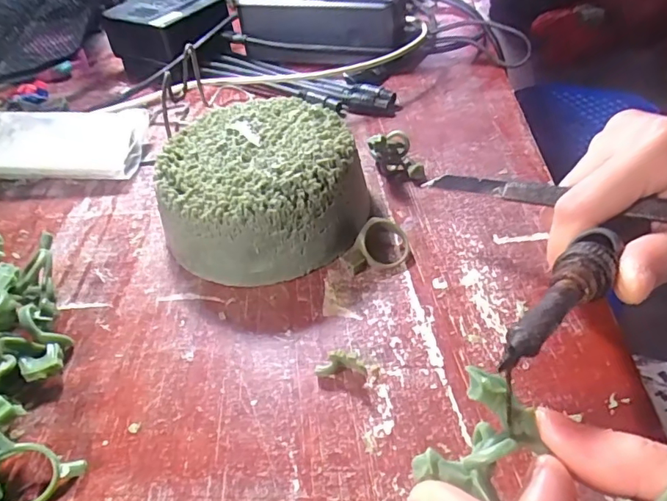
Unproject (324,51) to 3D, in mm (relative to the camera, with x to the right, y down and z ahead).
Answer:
(-7, -154, 380)

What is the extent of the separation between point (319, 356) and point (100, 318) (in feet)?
0.355

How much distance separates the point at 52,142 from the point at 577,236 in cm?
30.3

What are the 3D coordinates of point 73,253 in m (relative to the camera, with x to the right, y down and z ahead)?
(-0.142, 0.002, 0.267)

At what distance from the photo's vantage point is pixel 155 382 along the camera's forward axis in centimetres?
20.5

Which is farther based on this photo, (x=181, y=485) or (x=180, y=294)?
(x=180, y=294)

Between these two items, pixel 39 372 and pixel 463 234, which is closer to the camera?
pixel 39 372

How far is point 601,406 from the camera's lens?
0.180 meters

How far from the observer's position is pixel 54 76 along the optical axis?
0.421 metres

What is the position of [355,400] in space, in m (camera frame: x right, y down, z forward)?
(0.009, 0.059, 0.191)

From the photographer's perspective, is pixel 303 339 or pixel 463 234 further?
pixel 463 234

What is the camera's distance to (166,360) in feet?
0.697

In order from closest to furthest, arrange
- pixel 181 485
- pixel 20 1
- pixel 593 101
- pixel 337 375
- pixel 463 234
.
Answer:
pixel 181 485 < pixel 337 375 < pixel 463 234 < pixel 20 1 < pixel 593 101

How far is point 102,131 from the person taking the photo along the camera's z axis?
31.7 centimetres

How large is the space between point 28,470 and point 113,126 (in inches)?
8.51

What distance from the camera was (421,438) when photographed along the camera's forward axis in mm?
178

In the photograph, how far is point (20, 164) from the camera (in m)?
0.302

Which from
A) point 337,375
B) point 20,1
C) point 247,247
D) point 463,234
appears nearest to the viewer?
point 337,375

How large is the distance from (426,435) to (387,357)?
3.6 cm

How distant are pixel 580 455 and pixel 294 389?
0.351 feet

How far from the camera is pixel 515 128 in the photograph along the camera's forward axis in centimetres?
31.7

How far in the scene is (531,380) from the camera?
0.625 ft

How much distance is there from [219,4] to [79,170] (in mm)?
192
